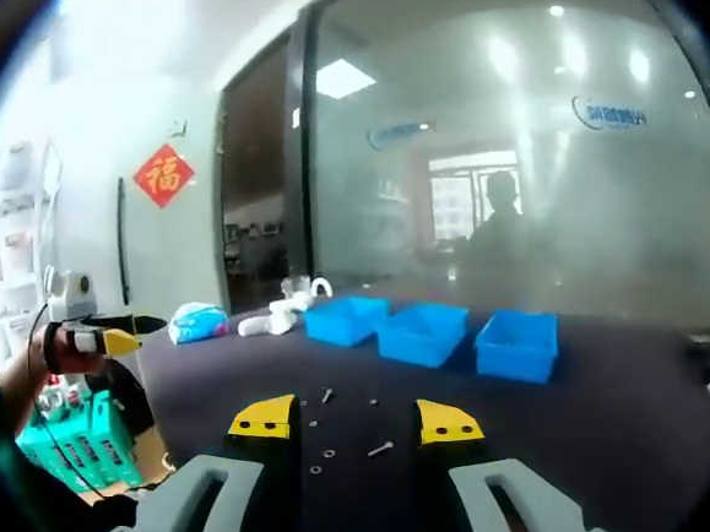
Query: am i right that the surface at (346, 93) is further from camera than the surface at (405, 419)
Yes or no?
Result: Yes
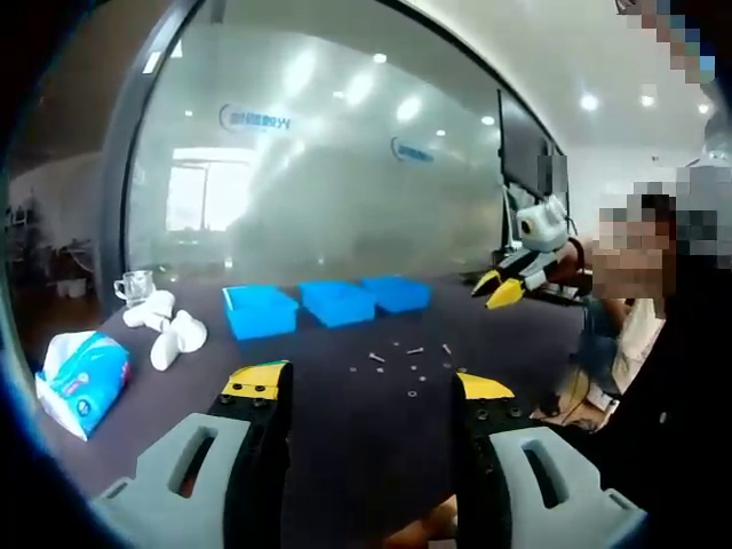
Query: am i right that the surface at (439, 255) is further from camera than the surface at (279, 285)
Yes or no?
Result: Yes
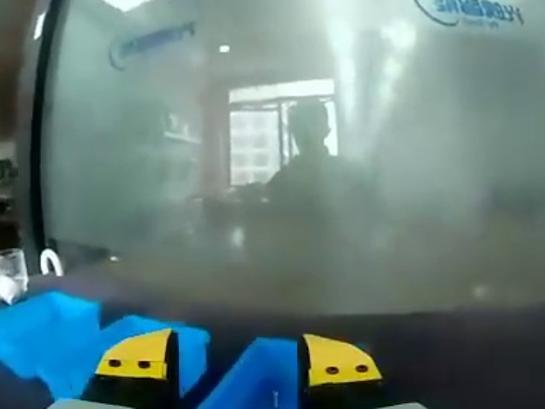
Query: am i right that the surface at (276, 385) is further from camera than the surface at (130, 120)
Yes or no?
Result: No
